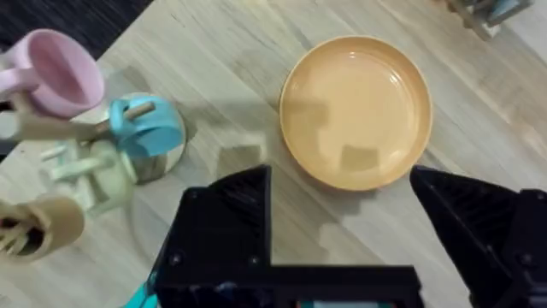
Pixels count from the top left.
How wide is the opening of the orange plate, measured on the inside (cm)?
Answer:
About 17.0 cm
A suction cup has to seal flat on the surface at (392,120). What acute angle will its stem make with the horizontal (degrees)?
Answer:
About 89°
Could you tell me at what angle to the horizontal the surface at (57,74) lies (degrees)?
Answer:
About 74°
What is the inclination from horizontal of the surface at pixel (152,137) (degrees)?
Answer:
About 48°
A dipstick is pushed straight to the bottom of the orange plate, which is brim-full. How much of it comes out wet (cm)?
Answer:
About 1.8 cm
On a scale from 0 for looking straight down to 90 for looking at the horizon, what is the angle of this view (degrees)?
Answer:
About 3°
